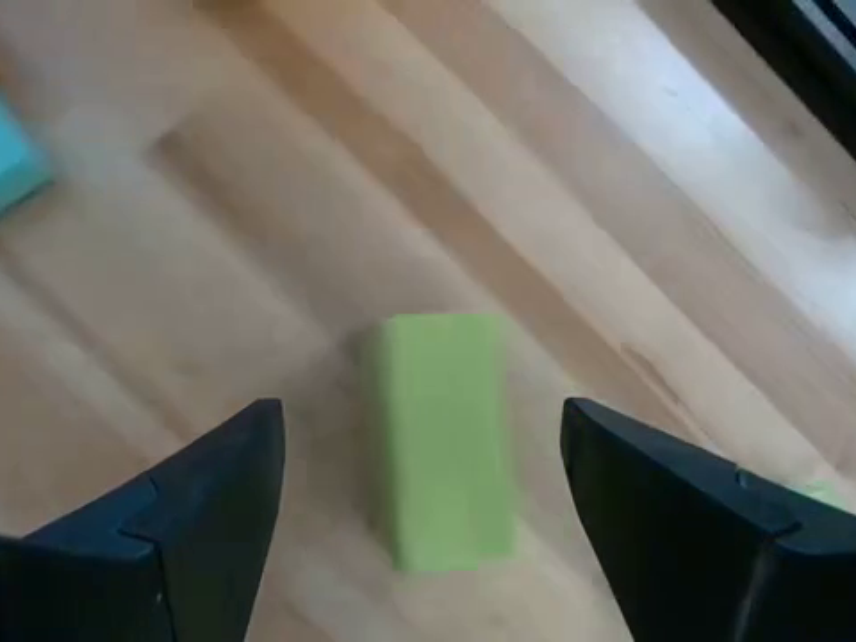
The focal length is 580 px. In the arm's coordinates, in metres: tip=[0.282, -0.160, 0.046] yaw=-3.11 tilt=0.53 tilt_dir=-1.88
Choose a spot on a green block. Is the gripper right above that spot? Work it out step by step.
Green block: pixel (444, 439)
Spot straight below the gripper: (397, 418)
Offset right in the image ≈ 0.011 m
Offset up in the image ≈ -0.005 m
Image right, in the arm's axes = (cos(yaw), sin(yaw)) = (cos(-3.11), sin(-3.11)) = (-1.000, -0.032)
Image up, in the arm's axes = (-sin(yaw), cos(yaw)) = (0.032, -1.000)
Move = offset right × image right + offset up × image up = 0.011 × (-1.000, -0.032) + (-0.005) × (0.032, -1.000) = (-0.011, 0.005) m
Target = tip + move = (0.282, -0.160) + (-0.011, 0.005) = (0.271, -0.155) m
Distance to move = √((-0.011)² + 0.005²) = 0.012 m
Lined up (within 0.02 m)? 0.012 < 0.02, so yes
